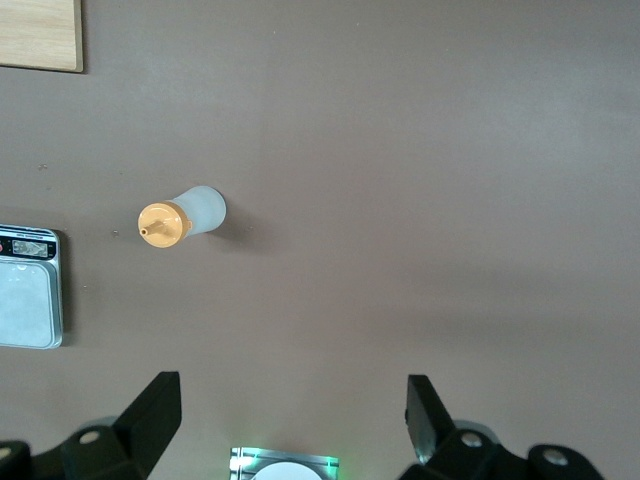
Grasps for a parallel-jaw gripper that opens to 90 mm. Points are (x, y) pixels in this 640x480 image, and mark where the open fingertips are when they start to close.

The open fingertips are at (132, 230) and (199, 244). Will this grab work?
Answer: Yes

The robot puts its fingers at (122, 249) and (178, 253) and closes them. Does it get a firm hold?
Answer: No

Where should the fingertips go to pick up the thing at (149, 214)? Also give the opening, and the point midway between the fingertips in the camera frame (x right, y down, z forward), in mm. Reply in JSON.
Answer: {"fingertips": [[158, 193], [183, 249]], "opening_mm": 73, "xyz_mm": [-184, -24, 467]}

